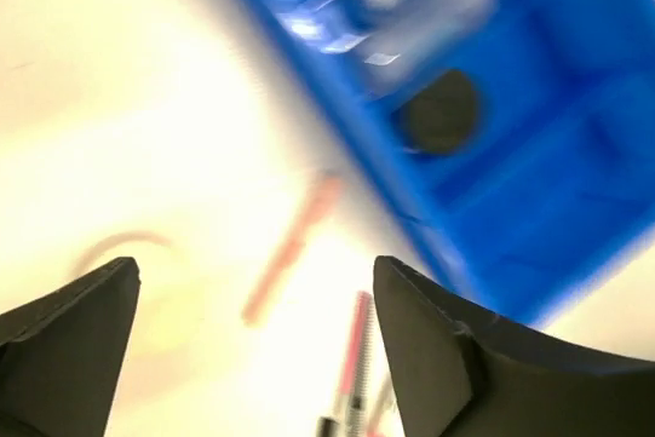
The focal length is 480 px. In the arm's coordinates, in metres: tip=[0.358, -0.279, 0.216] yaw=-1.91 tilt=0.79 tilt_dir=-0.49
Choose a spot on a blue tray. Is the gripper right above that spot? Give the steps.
Blue tray: at (513, 218)
Spot straight below the gripper: (222, 206)
Gap right in the image ≈ 0.231 m
Gap up in the image ≈ -0.014 m
Image right, in the arm's axes = (cos(yaw), sin(yaw)) = (cos(-1.91), sin(-1.91)) = (-0.333, -0.943)
Image up, in the arm's axes = (-sin(yaw), cos(yaw)) = (0.943, -0.333)
Move = gap right × image right + gap up × image up = 0.231 × (-0.333, -0.943) + (-0.014) × (0.943, -0.333) = (-0.090, -0.213) m
Goal = tip + move = (0.358, -0.279) + (-0.090, -0.213) = (0.268, -0.492) m
Length of the move = √((-0.090)² + (-0.213)²) = 0.231 m
Lined up (within 0.02 m)? 0.231 ≥ 0.02, so no
